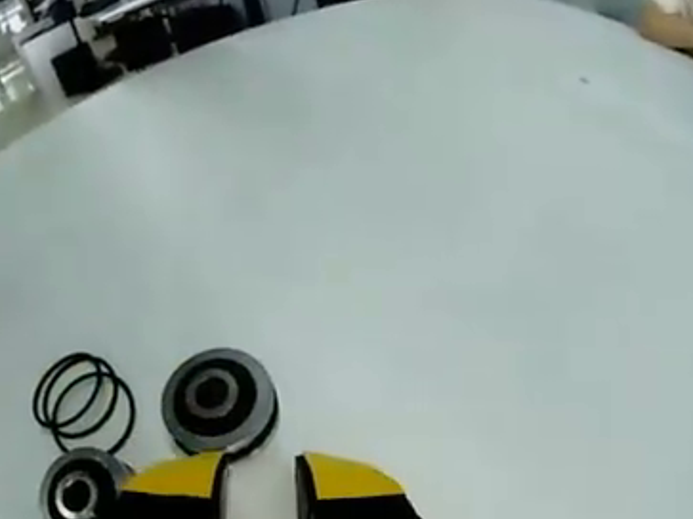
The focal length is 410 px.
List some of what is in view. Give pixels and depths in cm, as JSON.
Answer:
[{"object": "larger wheel", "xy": [218, 403], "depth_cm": 12.9}, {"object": "smaller wheel", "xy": [84, 493], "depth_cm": 10.1}]

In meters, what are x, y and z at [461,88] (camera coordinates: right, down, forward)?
(0.111, -0.154, 0.340)

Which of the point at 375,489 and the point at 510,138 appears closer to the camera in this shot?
the point at 375,489

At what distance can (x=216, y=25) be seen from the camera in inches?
86.63

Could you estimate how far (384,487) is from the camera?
0.09m

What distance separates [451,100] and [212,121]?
0.21 meters

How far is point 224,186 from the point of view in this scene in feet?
0.83

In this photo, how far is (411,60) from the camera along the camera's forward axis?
400mm

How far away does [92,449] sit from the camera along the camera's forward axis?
114 millimetres

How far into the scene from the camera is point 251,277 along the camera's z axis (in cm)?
19.5

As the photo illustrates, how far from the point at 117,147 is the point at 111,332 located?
223 mm

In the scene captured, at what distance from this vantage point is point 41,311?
0.603ft

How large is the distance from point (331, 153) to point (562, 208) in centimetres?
15.7

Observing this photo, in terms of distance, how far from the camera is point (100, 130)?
1.176ft

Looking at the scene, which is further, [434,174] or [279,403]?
[434,174]

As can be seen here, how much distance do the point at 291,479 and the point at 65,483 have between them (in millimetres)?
83

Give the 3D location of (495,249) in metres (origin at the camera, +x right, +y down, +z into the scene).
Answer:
(0.078, -0.005, 0.200)

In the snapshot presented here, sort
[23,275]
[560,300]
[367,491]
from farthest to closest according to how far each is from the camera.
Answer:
[23,275], [560,300], [367,491]
